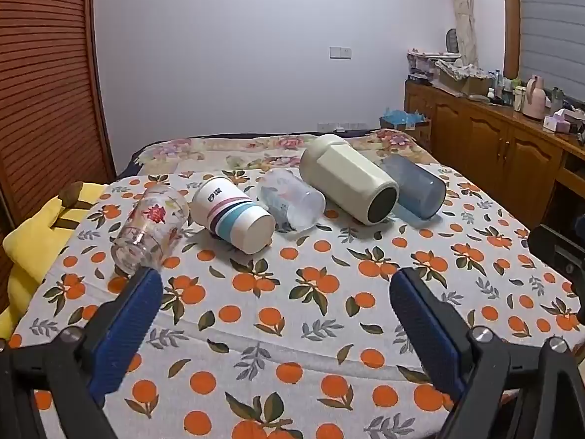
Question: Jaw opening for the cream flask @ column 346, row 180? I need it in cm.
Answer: In reality, the cream flask @ column 346, row 180 is 7.6cm wide.

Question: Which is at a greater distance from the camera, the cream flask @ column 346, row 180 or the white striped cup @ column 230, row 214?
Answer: Of the cream flask @ column 346, row 180 and the white striped cup @ column 230, row 214, the one with the larger depth is the cream flask.

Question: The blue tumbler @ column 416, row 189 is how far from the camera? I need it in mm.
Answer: The depth of the blue tumbler @ column 416, row 189 is 393mm.

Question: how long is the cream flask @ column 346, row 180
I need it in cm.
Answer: The span of the cream flask @ column 346, row 180 along its longest direction is 15.1cm.

